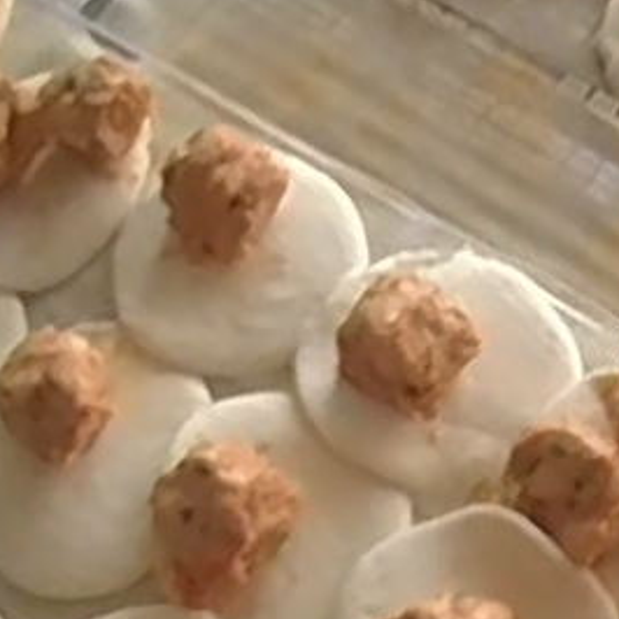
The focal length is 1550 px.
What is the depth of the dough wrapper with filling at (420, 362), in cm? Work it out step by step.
Edge pixels: (512, 266), (344, 458)
True span: about 8.1 cm
Span in the image = sqrt((512 - 344)^2 + (458 - 266)^2) = 255 px
Distance = focal length * true span / span in the image = 1550 * 8.1 / 255 = 49.2 cm
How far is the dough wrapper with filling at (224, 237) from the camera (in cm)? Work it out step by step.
Edge pixels: (299, 160), (167, 364)
True span: about 8.2 cm
Span in the image = sqrt((299 - 167)^2 + (364 - 160)^2) = 243 px
Distance = focal length * true span / span in the image = 1550 * 8.2 / 243 = 52.3 cm
